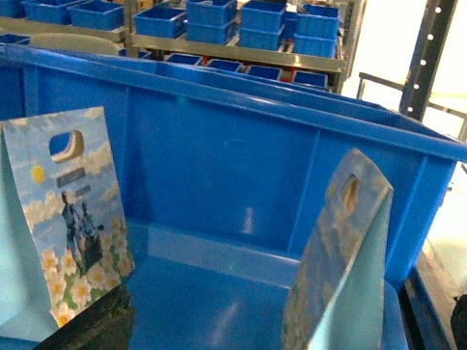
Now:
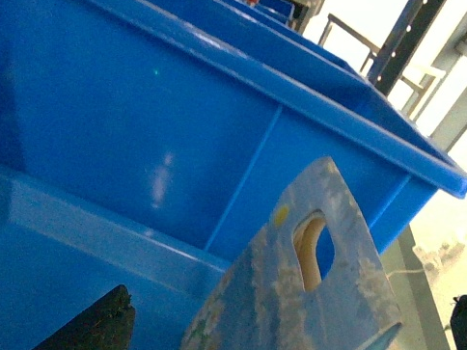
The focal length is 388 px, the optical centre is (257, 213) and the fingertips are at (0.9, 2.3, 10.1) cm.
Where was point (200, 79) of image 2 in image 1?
[259, 127]
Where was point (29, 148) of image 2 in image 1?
[156, 205]
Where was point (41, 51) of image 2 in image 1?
[157, 139]
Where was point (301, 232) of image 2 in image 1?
[347, 194]
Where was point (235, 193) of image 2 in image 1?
[301, 199]
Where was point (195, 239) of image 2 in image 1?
[279, 245]
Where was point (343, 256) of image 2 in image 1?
[365, 185]
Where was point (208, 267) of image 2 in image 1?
[291, 262]
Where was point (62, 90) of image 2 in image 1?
[172, 160]
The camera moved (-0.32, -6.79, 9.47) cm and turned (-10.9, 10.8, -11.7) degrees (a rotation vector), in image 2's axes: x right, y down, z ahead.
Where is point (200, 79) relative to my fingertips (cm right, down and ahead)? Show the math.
Match in image 1: (259, 127)
Lens distortion: small
With the camera's turn undone = (259, 127) rotated by (10.9, -10.8, 11.7) degrees = (210, 38)
Disparity in y = 38 - 79 = -41 px
Pixels from centre = 38 - 213 = -175 px
Depth = (focal length × move down - pixels from centre × move ahead) / disparity = (388 × (-6.79) - (-175) × 9.47) / (-41) = (-2634.52 - (-1657.25)) / (-41) = -977.27 / (-41) = 23.8 cm
Right of the camera = (x - centre x) × depth / focal length = (200 - 257) × 23.8 / 388 = -3.5 cm
Down from the camera = (y - centre y) × depth / focal length = (79 - 213) × 23.8 / 388 = -8.2 cm
From the fingertips = (right, down, depth) - fingertips = (-3.5, -8.2, 23.8) - (0.9, 2.3, 10.1) = (-4.4, -10.5, 13.7) cm
Between the fingers? no
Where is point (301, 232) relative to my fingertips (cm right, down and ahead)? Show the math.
Match in image 1: (347, 194)
Lens distortion: small
With the camera's turn undone = (347, 194) rotated by (10.9, -10.8, 11.7) degrees = (283, 132)
Disparity in y = 132 - 232 = -100 px
Pixels from centre = 132 - 213 = -81 px
Depth = (focal length × move down - pixels from centre × move ahead) / disparity = (388 × (-6.79) - (-81) × 9.47) / (-100) = (-2634.52 - (-767.07)) / (-100) = -1867.45 / (-100) = 18.7 cm
Right of the camera = (x - centre x) × depth / focal length = (301 - 257) × 18.7 / 388 = 2.1 cm
Down from the camera = (y - centre y) × depth / focal length = (232 - 213) × 18.7 / 388 = 0.9 cm
From the fingertips = (right, down, depth) - fingertips = (2.1, 0.9, 18.7) - (0.9, 2.3, 10.1) = (1.2, -1.4, 8.6) cm
Between the fingers? no
